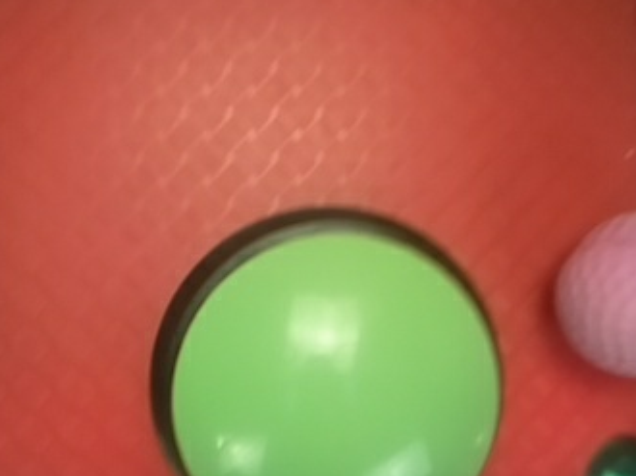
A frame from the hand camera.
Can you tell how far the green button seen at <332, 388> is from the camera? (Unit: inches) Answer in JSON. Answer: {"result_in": 5.3}
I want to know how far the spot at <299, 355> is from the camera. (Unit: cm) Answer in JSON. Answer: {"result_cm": 13.4}
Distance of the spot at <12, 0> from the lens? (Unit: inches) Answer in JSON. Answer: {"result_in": 7.0}
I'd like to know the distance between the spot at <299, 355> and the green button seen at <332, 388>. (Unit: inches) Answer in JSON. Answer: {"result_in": 0.4}
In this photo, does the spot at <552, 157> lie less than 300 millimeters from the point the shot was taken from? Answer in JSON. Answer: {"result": true}
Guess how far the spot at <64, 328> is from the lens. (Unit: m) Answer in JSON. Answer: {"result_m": 0.169}
